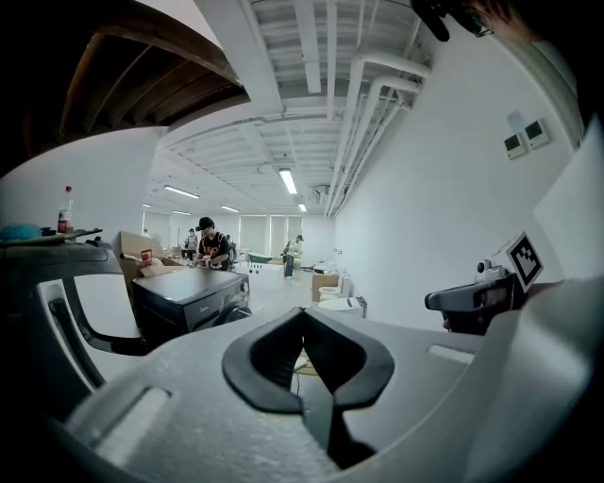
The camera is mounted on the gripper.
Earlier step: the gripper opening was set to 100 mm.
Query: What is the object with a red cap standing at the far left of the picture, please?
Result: A plastic bottle
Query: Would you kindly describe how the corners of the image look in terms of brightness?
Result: Very dark, with heavy vignetting
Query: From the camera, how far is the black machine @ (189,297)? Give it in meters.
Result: 0.52
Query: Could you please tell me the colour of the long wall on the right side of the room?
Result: The wall on the right is white.
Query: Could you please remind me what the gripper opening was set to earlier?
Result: The gripper opening was set to 100 mm.
